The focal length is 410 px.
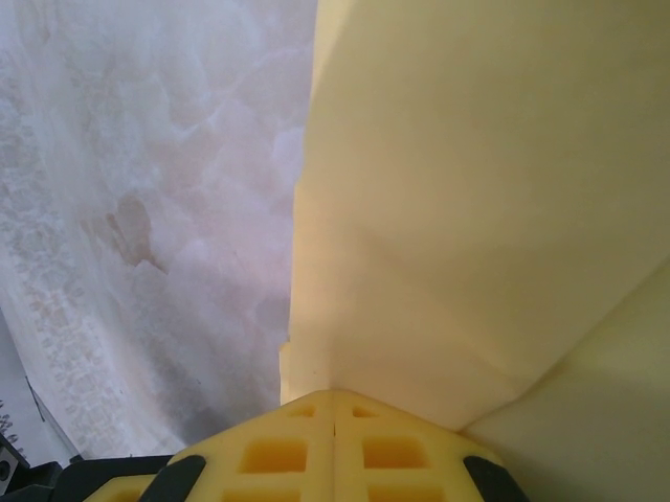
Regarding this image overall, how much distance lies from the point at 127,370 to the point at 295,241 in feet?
0.544

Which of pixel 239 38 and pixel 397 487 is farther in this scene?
pixel 239 38

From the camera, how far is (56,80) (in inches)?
5.98

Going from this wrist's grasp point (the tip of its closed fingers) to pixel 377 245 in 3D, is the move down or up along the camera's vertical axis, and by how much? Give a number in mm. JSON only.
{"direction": "up", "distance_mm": 37}

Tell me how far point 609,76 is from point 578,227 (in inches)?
0.65

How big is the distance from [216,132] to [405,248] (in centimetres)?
5.4

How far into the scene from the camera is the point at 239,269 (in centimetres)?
10.4

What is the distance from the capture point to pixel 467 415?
0.069 meters

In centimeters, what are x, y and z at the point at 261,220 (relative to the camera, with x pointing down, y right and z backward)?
(-0.8, -1.7, -9.2)

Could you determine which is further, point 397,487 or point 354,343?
point 354,343

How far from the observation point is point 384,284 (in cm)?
7.3

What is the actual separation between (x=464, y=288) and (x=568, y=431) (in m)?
0.024

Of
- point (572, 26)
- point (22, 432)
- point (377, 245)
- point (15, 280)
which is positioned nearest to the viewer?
point (572, 26)

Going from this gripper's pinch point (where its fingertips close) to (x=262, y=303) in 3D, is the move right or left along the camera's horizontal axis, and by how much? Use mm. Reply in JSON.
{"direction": "left", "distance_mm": 19}

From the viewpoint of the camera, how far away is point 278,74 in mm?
75

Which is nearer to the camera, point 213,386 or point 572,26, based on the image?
point 572,26

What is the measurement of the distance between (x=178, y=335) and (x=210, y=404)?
2.7 cm

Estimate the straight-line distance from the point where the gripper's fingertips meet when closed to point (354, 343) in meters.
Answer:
0.021

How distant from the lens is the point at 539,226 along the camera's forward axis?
0.170ft

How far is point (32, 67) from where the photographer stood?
0.165 m

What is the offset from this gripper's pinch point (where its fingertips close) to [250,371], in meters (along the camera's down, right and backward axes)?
(-0.002, -0.025, -0.024)

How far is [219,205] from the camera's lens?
10.2 cm

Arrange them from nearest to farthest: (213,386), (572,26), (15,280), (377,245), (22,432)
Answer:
1. (572,26)
2. (377,245)
3. (213,386)
4. (15,280)
5. (22,432)

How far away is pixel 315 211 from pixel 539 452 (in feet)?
0.177

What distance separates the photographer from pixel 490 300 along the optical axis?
6.0cm

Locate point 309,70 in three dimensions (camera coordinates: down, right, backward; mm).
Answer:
(-31, -4, -70)

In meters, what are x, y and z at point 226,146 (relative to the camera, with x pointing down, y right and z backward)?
(-0.024, -0.025, -0.093)
